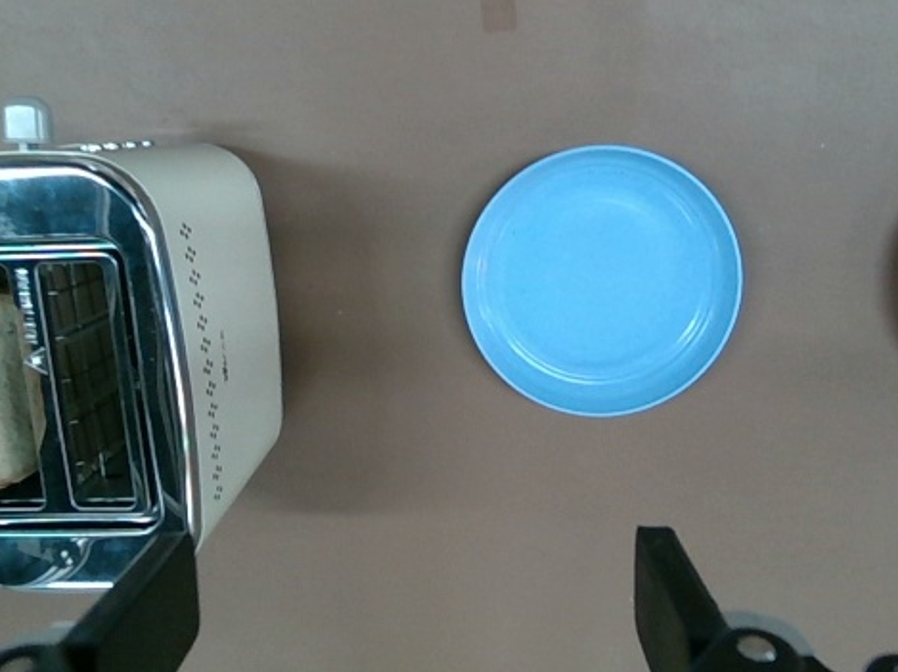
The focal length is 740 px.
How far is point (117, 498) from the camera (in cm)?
41.3
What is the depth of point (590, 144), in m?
0.53
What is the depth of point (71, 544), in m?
0.41
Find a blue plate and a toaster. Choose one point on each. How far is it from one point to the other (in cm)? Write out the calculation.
Blue plate: pixel (604, 263), depth: about 54.4 cm
Toaster: pixel (127, 249), depth: about 37.5 cm
Gap across the image: about 27.3 cm
Depth gap = 54.4 - 37.5 = 16.9 cm
Distance = sqrt(gap across the image^2 + depth gap^2) = sqrt(27.3^2 + 16.9^2) = 32.1 cm
